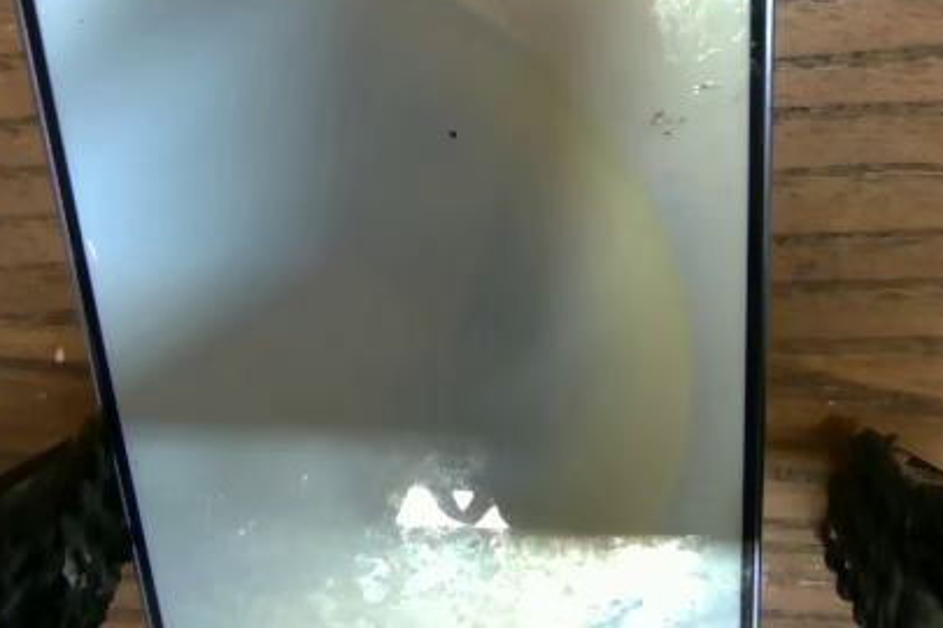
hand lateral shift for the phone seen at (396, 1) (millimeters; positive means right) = -9
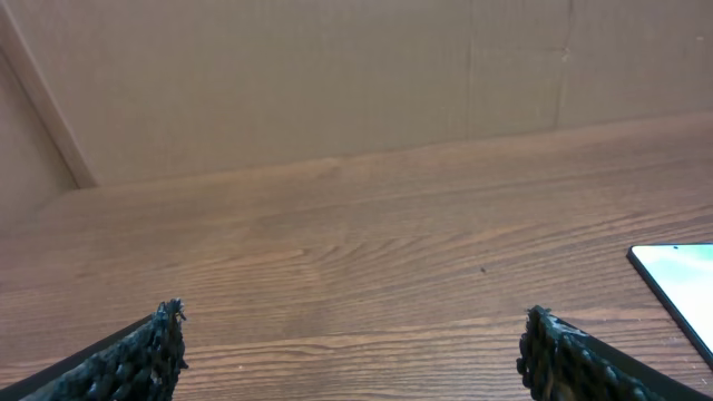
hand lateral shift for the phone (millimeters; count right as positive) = 267
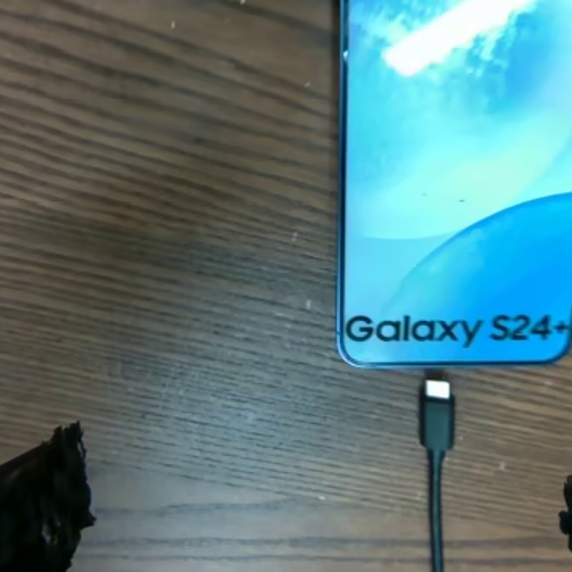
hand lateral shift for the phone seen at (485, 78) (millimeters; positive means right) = 40
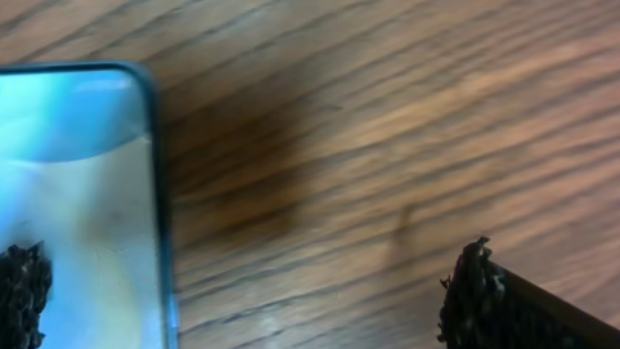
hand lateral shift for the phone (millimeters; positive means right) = -64
